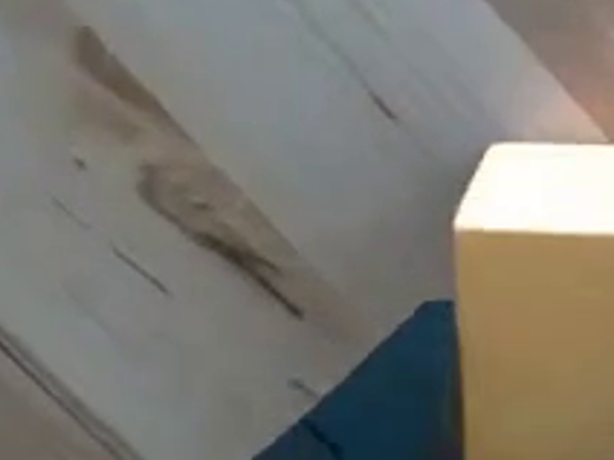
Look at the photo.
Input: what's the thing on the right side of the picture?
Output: it's a pale yellowish block with a bright top face.
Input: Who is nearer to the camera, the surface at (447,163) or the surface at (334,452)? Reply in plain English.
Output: the surface at (334,452)
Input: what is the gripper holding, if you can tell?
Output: can't tell from this view
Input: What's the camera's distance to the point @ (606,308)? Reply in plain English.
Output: The point @ (606,308) sits about 8.9 cm away.
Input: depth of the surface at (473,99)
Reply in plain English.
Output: About 12.0 cm.
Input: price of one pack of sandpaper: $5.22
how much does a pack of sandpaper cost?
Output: a pack of sandpaper costs $5.22.
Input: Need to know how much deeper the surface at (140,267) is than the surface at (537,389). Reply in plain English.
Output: Depth difference is 5.4 cm.
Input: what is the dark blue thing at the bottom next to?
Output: it's next to the pale yellowish block.
